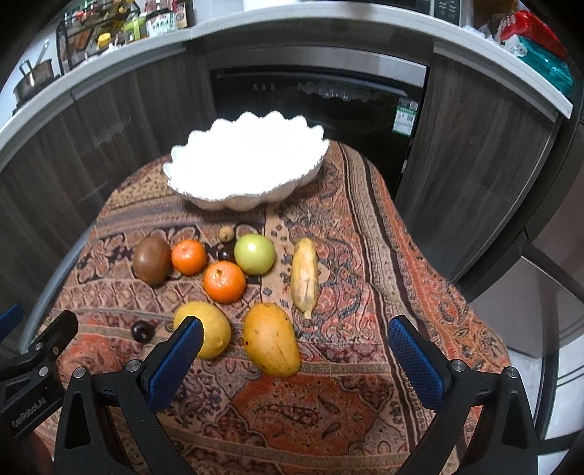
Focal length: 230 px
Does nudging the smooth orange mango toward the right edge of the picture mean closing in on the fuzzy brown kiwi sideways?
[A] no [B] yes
[A] no
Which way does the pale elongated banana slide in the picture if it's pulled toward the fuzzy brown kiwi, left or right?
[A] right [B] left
[B] left
